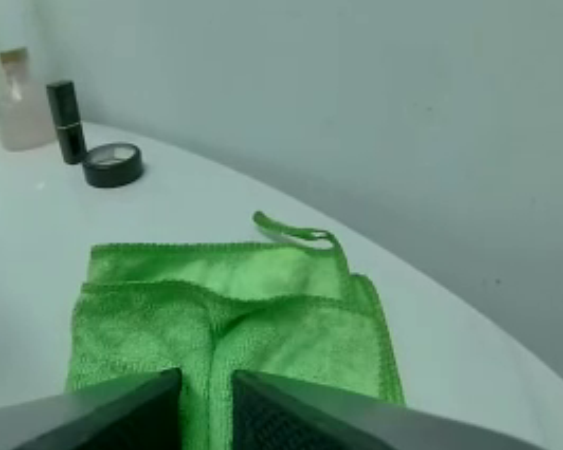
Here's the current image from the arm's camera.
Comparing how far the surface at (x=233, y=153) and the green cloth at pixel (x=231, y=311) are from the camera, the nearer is the green cloth at pixel (x=231, y=311).
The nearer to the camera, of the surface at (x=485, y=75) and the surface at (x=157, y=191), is the surface at (x=485, y=75).
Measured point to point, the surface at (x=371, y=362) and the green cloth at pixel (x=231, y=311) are 63 millimetres apart.
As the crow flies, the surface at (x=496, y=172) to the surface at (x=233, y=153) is 192 millimetres.
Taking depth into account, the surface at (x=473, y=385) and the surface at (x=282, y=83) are 210 millimetres apart.
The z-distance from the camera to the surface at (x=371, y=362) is 131 millimetres.
